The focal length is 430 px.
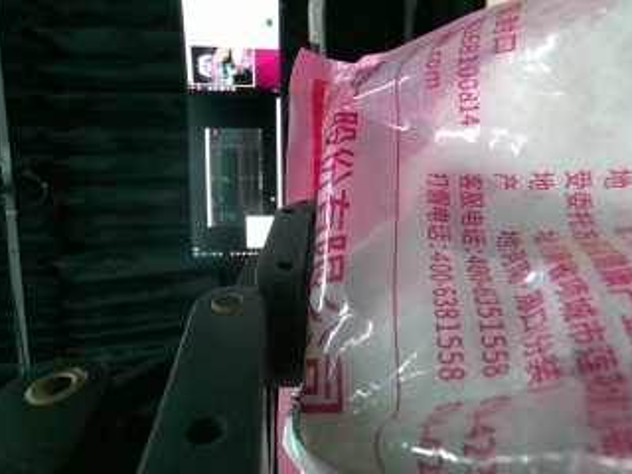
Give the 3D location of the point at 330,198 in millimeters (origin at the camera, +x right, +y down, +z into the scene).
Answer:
(4, -10, 109)

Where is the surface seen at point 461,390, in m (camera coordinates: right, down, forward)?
(0.027, 0.028, 0.077)

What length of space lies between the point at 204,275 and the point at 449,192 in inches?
91.02

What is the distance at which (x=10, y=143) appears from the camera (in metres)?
2.28

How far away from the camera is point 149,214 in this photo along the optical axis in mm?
2310

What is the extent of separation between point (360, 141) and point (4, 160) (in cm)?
269.9

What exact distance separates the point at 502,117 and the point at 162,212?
92.51 inches

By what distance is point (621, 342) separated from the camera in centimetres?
7.5

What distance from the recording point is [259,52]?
71.01 inches

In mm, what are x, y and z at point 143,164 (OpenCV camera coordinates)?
(-891, -374, 2285)

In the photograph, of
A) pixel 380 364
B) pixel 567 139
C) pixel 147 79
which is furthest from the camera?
pixel 147 79

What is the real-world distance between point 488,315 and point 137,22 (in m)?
2.57

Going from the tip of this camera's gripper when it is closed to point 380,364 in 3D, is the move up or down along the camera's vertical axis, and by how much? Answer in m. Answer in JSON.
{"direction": "down", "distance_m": 0.023}

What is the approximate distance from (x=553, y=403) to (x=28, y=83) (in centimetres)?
275.6

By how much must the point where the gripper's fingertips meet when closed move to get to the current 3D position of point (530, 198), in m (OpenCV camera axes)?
(0.043, -0.013, 0.006)

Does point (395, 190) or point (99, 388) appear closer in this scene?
point (99, 388)

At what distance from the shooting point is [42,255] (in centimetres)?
233.4

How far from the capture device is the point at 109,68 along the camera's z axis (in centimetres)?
223.9

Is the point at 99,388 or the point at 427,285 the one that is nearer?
the point at 99,388

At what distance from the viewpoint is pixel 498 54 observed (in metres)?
0.12

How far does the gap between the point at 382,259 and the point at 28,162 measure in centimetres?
267.4

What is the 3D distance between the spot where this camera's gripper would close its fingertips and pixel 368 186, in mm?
16

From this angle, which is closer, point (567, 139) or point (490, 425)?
point (490, 425)

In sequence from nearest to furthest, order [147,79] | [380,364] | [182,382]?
[182,382] < [380,364] < [147,79]

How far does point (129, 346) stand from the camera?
2.38 meters

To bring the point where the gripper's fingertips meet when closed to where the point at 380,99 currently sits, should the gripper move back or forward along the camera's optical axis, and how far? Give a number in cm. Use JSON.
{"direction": "forward", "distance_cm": 2.9}

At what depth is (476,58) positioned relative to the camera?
0.409 ft
